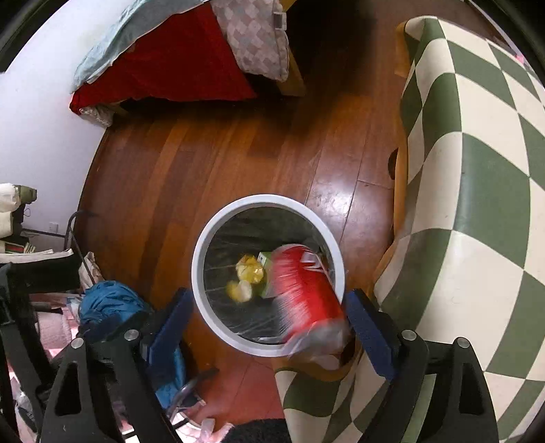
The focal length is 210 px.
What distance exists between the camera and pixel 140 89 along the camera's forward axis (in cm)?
69.0

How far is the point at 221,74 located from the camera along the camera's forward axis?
52.7 cm

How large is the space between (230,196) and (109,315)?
603 millimetres

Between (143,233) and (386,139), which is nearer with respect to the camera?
(386,139)

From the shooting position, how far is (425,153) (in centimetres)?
16.1

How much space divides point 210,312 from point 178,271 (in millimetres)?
435

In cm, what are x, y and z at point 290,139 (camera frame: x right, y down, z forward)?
(5.5, -25.3, 63.1)

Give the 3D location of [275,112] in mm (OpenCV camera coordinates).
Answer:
(12, -373, 671)

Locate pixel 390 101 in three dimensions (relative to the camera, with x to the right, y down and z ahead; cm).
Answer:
(38.0, -39.2, 53.7)

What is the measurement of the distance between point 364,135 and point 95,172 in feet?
5.597

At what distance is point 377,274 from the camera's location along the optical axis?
265mm

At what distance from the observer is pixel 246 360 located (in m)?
0.549

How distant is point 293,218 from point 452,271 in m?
0.269

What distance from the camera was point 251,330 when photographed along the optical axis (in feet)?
1.077

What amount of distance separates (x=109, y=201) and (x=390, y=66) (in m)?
1.529

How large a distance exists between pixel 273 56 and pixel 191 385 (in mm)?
935

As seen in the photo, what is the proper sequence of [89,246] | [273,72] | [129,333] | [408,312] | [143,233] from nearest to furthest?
[129,333]
[408,312]
[273,72]
[143,233]
[89,246]

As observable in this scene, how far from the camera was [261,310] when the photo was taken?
0.406 metres

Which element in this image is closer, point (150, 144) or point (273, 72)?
point (273, 72)

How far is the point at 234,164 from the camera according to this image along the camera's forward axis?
27.04 inches

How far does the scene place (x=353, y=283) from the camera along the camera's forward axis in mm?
497

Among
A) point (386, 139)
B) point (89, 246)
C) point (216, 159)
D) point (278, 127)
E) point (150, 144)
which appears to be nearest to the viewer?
point (386, 139)

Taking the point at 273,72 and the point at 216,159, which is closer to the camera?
the point at 273,72
